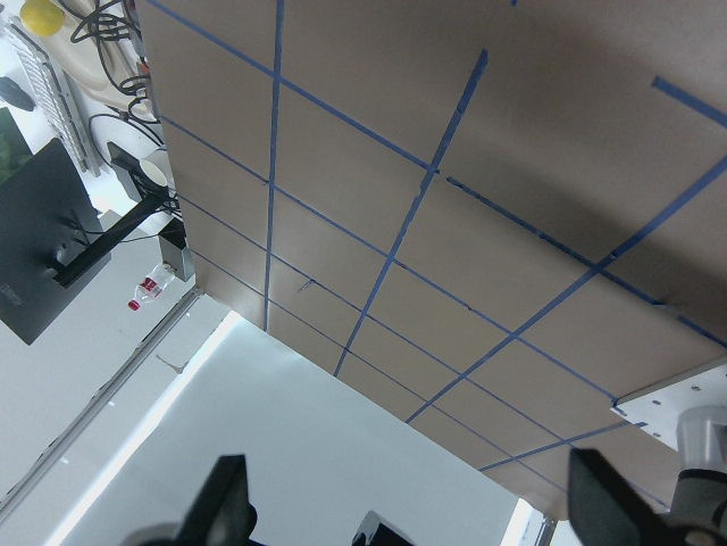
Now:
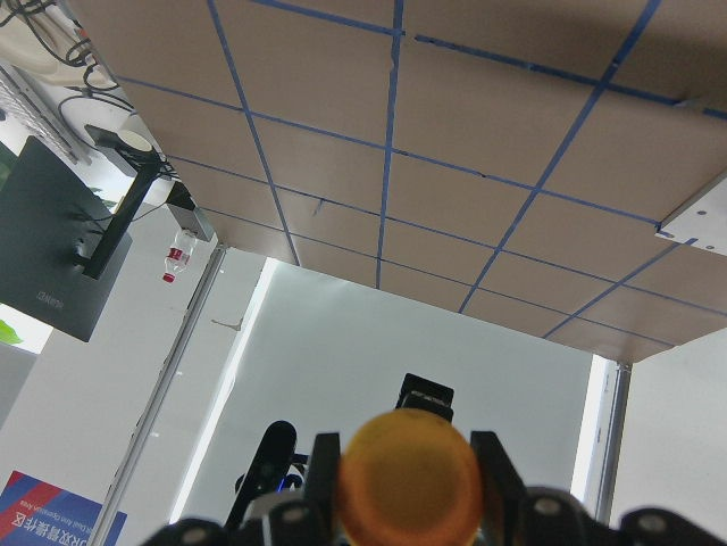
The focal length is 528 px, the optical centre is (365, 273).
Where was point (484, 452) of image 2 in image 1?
on the gripper
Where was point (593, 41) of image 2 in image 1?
[599, 232]
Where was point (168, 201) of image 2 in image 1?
[161, 234]
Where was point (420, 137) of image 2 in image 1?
[423, 257]
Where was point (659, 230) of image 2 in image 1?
[615, 405]
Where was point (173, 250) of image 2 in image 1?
[147, 280]
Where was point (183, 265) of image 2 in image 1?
[152, 297]
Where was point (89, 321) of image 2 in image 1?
[39, 325]
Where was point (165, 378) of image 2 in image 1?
[96, 405]
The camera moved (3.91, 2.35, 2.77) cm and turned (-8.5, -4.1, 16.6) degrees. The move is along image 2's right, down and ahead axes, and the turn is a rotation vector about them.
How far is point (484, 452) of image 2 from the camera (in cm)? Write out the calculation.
Match in image 1: it moves with the camera, so can't triangulate
Depth ~ 14.2 cm
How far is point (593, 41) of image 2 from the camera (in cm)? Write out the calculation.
Match in image 1: (599, 232)
Lens distortion: small
Corrected for the turn = (599, 232) rotated by (8.5, 4.1, -16.6) degrees = (619, 74)
Disparity in y = 74 - 41 = 33 px
Pixels from centre = 74 - 273 = -199 px
Depth = (focal length * move down - pixels from centre * move ahead) / disparity = (528 * 2.35 - (-199) * 2.77) / 33 = (1240.8 - (-551.23)) / 33 = 1792.03 / 33 = 54.3 cm
